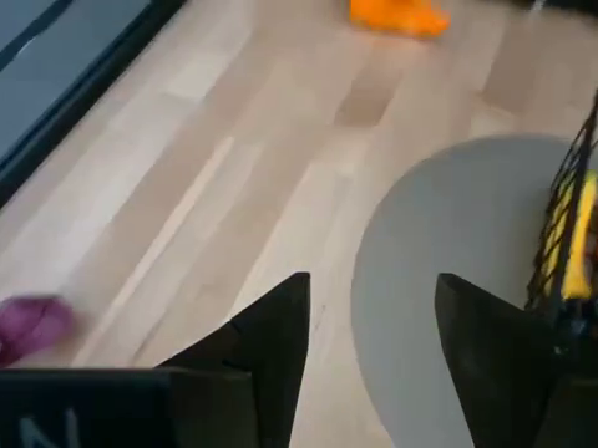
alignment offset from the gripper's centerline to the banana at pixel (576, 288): right: 0.188 m, then down: 0.103 m
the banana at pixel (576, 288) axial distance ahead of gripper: 0.198 m
